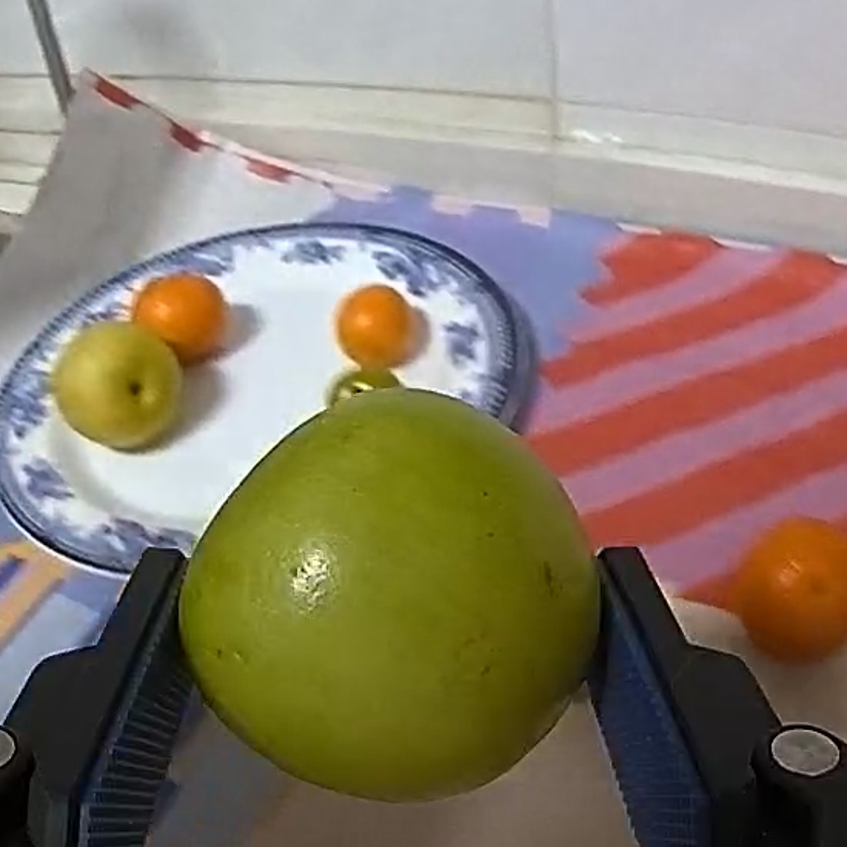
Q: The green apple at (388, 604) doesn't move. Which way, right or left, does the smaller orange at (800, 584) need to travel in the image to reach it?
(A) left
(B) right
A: (A)
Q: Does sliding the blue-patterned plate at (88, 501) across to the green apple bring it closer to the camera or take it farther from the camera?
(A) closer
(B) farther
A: (A)
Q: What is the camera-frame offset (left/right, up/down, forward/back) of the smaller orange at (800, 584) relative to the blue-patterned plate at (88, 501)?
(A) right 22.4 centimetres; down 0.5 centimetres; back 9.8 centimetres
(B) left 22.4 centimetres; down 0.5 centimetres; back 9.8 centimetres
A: (A)
